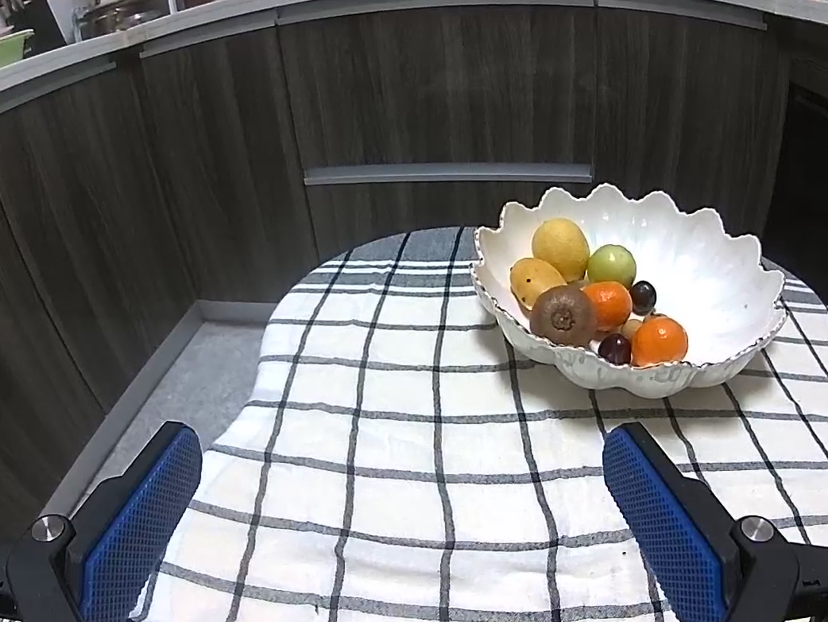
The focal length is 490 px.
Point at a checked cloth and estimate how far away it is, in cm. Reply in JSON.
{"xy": [400, 577], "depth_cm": 24.2}
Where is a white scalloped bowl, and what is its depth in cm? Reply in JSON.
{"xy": [709, 279], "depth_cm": 41.5}
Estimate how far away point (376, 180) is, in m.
0.975
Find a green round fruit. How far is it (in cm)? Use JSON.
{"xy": [613, 261], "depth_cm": 41.4}
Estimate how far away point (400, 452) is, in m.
0.323
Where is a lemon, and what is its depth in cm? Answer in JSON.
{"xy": [559, 243], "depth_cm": 43.6}
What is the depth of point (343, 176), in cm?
98.3
